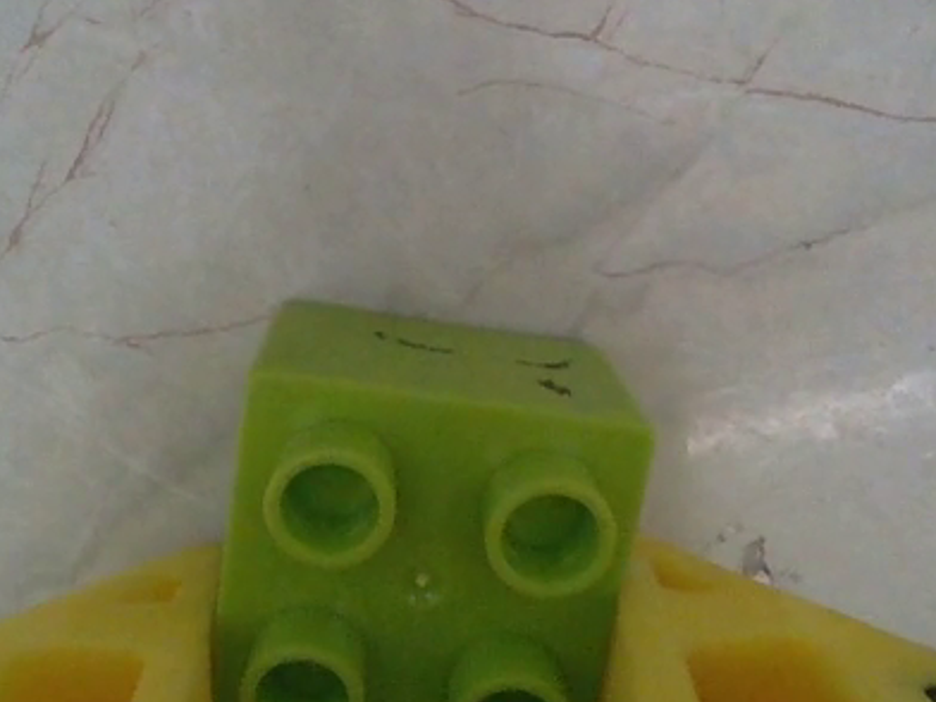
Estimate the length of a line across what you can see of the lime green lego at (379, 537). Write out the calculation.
True span ≈ 3.0 cm
Endpoints: (232, 516), (622, 574)
Span in the image = √((622 - 232)² + (574 - 516)²) = 394 px
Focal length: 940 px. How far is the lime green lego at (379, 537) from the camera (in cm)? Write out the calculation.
Depth = focal length × true span / span in the image = 940 × 3.0 / 394 = 7.2 cm
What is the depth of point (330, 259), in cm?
8.8
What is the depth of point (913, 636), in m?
0.10
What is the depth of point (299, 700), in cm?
7.2
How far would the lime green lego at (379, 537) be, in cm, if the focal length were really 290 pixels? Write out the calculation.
Depth = focal length × true span / span in the image = 290 × 3.0 / 394 = 2.2 cm
